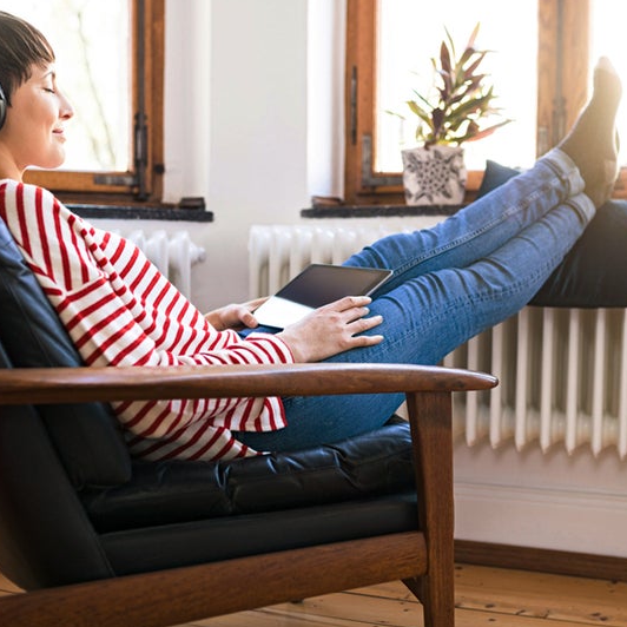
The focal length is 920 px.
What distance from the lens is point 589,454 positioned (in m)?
2.15

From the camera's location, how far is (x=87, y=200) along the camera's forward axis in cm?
248

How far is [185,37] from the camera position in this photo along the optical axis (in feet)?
8.21

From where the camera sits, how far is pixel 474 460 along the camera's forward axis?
224cm

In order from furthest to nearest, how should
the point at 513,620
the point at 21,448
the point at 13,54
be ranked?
the point at 513,620, the point at 13,54, the point at 21,448

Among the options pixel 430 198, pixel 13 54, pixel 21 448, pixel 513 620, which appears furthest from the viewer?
pixel 430 198

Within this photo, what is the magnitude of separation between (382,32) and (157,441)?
1655 mm

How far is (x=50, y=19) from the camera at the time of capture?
2450 mm

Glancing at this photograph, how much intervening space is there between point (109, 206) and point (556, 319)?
111cm

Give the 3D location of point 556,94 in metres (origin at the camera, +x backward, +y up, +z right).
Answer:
(-2.35, 0.56, 0.62)

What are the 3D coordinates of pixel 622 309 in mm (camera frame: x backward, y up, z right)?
(-1994, 9, 669)

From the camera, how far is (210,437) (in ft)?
4.11

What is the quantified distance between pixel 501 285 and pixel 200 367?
2.56ft

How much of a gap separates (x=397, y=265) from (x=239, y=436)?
53cm

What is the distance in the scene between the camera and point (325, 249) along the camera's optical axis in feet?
7.11

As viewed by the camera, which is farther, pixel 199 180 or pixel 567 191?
pixel 199 180

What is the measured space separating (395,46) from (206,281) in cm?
83

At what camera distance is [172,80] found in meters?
2.51

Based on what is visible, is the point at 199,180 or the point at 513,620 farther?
the point at 199,180

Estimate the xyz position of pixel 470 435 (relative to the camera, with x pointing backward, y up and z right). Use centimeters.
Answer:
(-210, -28, 36)

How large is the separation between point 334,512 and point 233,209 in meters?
1.29

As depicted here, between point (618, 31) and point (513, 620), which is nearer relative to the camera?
point (513, 620)

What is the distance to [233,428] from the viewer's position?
4.23 feet
